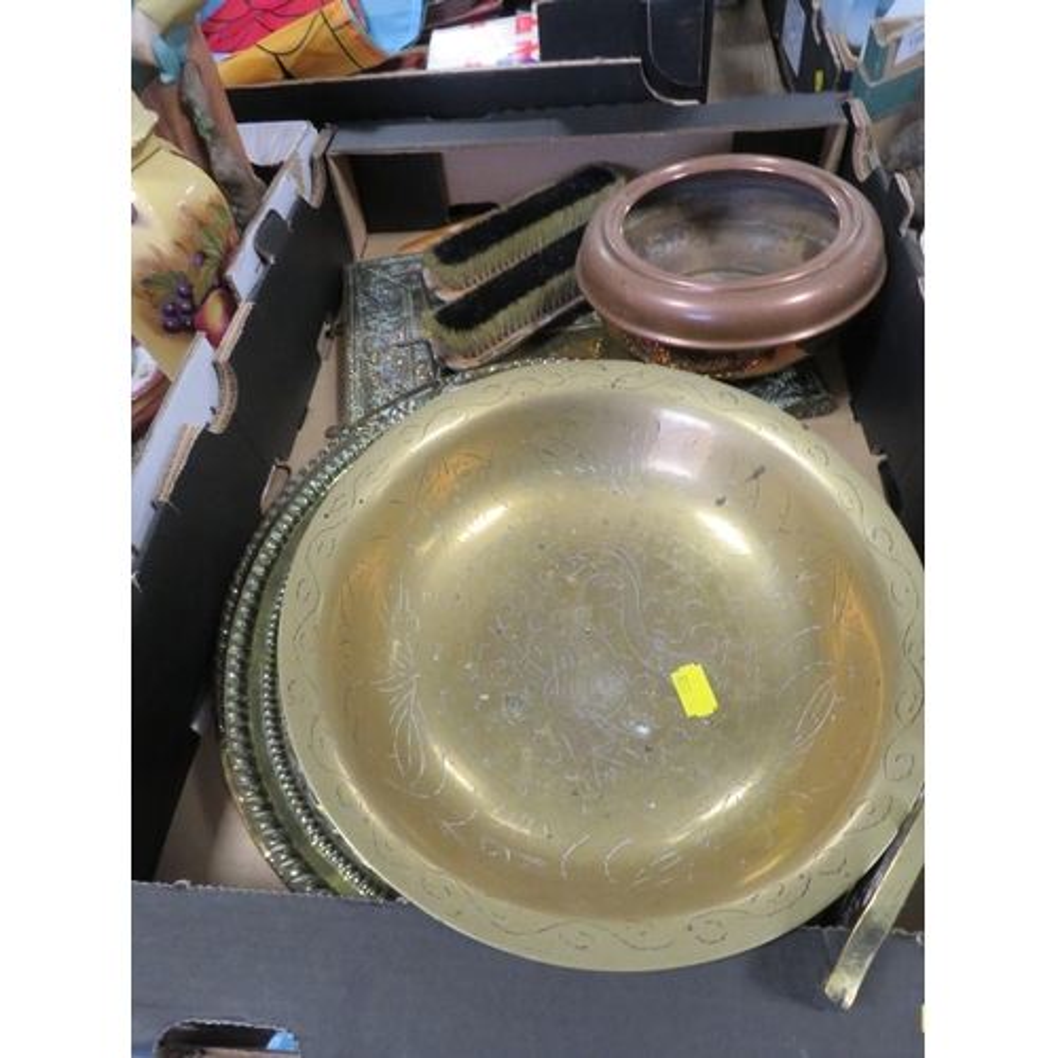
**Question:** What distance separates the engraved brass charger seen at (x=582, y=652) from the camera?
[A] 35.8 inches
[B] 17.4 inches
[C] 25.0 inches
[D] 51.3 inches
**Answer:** C

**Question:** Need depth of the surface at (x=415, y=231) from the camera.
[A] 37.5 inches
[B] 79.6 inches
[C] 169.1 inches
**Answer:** A

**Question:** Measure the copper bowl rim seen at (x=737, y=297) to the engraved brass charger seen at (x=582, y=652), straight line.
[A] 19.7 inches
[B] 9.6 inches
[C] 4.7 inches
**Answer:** B

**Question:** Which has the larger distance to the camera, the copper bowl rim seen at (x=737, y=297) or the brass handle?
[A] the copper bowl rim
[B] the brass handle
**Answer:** A

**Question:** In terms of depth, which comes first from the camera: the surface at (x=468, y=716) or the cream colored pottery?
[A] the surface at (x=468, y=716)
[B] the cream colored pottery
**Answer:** A

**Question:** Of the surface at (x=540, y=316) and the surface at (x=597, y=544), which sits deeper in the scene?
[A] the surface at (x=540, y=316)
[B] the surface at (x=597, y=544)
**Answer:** A

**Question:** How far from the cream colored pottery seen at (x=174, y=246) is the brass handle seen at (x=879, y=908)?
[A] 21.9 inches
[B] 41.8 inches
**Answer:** A

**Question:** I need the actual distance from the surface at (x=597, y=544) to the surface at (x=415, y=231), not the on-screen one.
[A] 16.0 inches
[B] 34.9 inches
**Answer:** A

